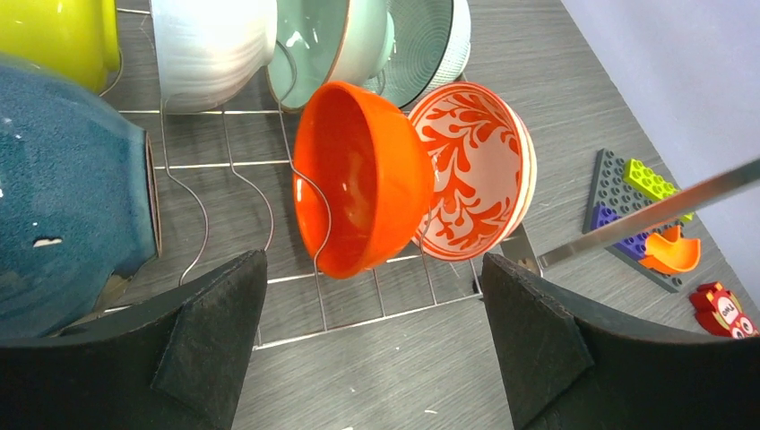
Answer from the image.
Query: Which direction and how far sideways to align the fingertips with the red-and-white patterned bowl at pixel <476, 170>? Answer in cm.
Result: 7.4 cm to the right or so.
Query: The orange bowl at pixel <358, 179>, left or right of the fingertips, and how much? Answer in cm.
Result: 1.1 cm to the left to line up with the orange bowl at pixel <358, 179>.
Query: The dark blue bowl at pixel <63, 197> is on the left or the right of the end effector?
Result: The dark blue bowl at pixel <63, 197>? left.
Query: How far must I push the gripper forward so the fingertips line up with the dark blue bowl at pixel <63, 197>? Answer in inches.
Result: 0.2 in or so.
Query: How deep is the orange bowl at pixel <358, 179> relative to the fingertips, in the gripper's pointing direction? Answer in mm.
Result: Roughly 95 mm ahead of the tips.
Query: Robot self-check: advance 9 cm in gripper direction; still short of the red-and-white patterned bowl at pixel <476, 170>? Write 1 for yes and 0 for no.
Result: 1
